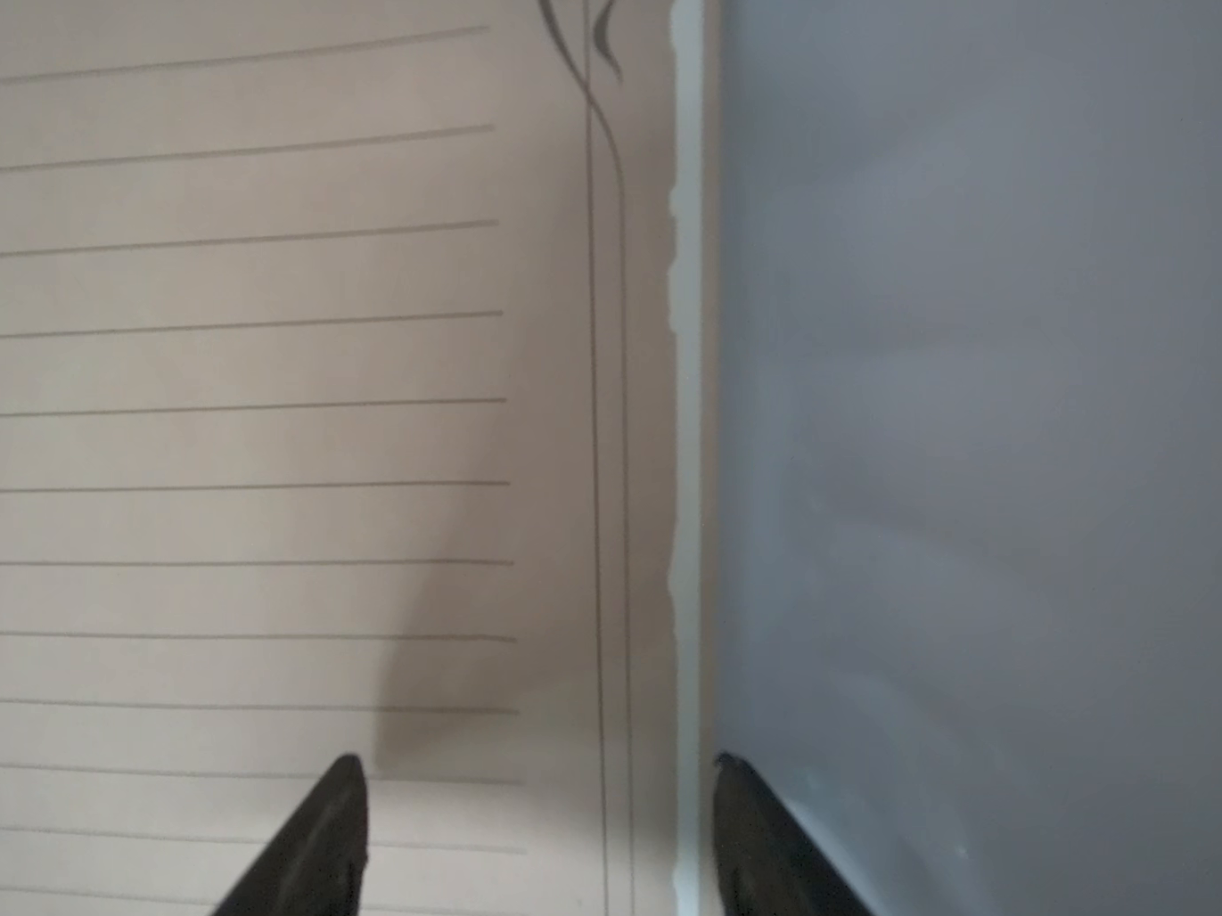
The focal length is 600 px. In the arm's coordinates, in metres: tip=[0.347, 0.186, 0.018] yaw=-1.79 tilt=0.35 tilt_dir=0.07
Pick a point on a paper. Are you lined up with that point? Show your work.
Paper: at (190, 384)
Going straight down, the gripper lands at: (540, 776)
Error right in the image ≈ -0.055 m
Error up in the image ≈ 0.057 m
Image right, in the arm's axes = (cos(yaw), sin(yaw)) = (cos(-1.79), sin(-1.79)) = (-0.217, -0.976)
Image up, in the arm's axes = (-sin(yaw), cos(yaw)) = (0.976, -0.217)
Move = error right × image right + error up × image up = -0.055 × (-0.217, -0.976) + 0.057 × (0.976, -0.217) = (0.068, 0.041) m
Goal = tip + move = (0.347, 0.186) + (0.068, 0.041) = (0.415, 0.227) m
Distance to move = √(0.068² + 0.041²) = 0.079 m
Lined up (within 0.02 m)? 0.079 ≥ 0.02, so no
